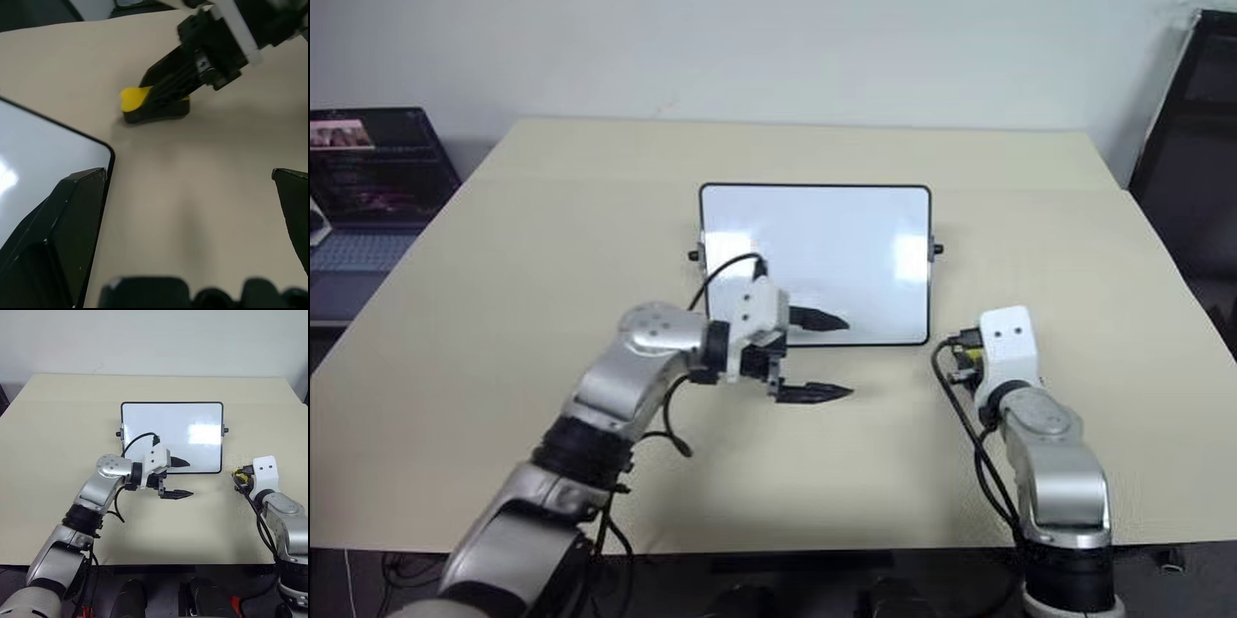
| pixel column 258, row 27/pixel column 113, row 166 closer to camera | pixel column 258, row 27 |
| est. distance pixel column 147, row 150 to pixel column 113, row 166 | 35 mm |
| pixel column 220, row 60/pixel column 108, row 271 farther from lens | pixel column 220, row 60 |
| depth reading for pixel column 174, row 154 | 234 mm |
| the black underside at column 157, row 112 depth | 254 mm |
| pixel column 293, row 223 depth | 84 mm |
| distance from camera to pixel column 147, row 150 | 241 mm |
